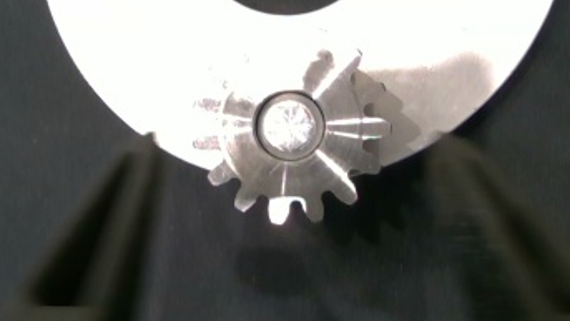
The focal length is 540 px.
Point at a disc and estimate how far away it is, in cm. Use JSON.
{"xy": [441, 15], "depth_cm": 14.2}
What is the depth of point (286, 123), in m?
0.112
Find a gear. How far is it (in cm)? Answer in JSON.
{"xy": [296, 130], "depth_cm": 11.2}
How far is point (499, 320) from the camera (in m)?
0.088
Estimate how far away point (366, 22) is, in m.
0.145
